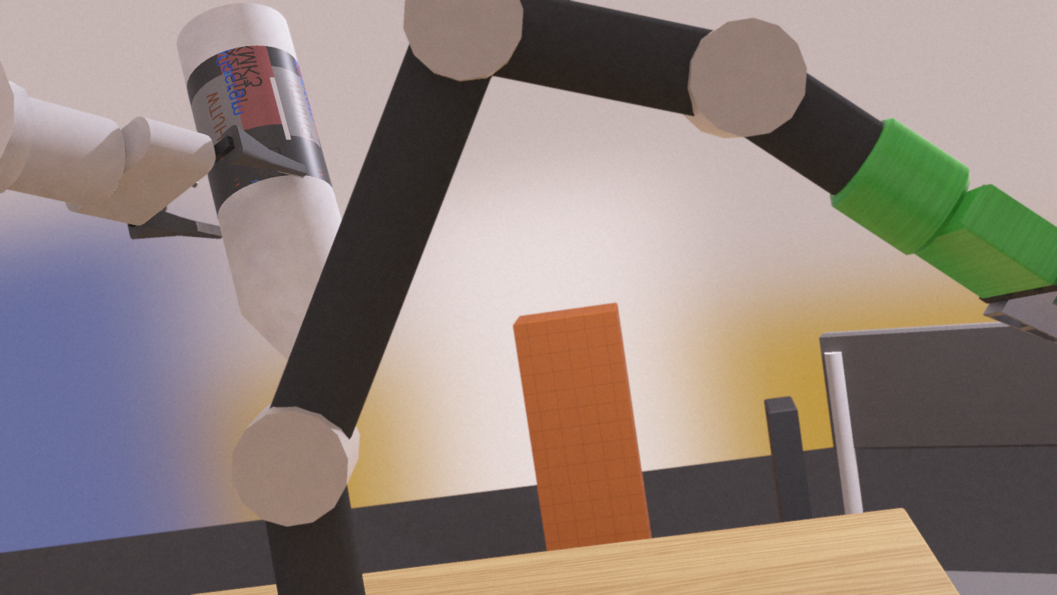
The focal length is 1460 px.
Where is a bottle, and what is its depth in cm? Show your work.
Pixel: (258, 202)
Endpoints: (212, 193), (325, 165)
Span in the image = sqrt((325 - 212)^2 + (193 - 165)^2) = 116 px
Real span: about 8.5 cm
Depth = focal length * real span / span in the image = 1460 * 8.5 / 116 = 107.0 cm
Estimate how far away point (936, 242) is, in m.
0.71
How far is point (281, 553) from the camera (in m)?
0.70
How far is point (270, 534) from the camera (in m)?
0.71
